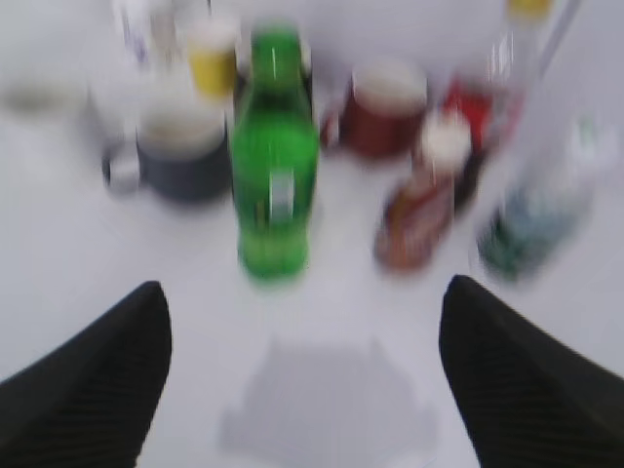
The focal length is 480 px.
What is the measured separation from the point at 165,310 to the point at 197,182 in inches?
12.14

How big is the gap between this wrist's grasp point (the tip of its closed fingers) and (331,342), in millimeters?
242

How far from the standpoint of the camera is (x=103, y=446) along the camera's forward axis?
8.6 centimetres

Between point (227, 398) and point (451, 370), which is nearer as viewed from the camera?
point (451, 370)

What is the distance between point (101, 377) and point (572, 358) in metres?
0.081

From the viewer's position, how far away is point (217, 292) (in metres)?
0.377

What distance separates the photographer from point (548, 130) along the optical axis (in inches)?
20.57

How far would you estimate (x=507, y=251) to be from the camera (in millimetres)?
361

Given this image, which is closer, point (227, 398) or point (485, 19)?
point (227, 398)

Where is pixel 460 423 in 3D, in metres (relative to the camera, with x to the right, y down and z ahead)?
(0.097, 0.137, 0.319)

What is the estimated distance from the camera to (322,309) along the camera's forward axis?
0.369 m

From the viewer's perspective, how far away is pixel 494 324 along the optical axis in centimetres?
9.2

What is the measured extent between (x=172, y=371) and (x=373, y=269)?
0.564 feet

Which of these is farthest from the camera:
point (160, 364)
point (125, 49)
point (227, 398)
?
point (125, 49)

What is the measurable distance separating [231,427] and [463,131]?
0.843 feet

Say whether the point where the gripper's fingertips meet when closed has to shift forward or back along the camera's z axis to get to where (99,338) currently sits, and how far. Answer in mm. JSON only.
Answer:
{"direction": "back", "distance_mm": 31}

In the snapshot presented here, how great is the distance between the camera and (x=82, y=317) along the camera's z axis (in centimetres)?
36.1

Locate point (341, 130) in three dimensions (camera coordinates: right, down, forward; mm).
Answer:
(29, -89, 496)

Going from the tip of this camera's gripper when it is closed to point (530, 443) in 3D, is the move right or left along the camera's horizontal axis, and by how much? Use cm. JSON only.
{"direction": "right", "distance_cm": 3.6}

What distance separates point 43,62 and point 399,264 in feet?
1.680

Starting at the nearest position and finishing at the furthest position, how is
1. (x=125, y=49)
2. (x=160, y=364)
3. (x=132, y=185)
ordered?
(x=160, y=364) < (x=132, y=185) < (x=125, y=49)

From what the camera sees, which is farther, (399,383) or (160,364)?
(399,383)

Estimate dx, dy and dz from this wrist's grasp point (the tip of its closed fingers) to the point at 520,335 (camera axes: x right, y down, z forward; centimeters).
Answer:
(3.9, -0.4, -3.3)

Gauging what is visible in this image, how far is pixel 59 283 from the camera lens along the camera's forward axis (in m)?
0.380

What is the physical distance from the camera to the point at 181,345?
349 mm

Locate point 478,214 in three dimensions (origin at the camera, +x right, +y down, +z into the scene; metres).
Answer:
(0.148, -0.001, 0.434)

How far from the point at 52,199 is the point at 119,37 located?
307 mm
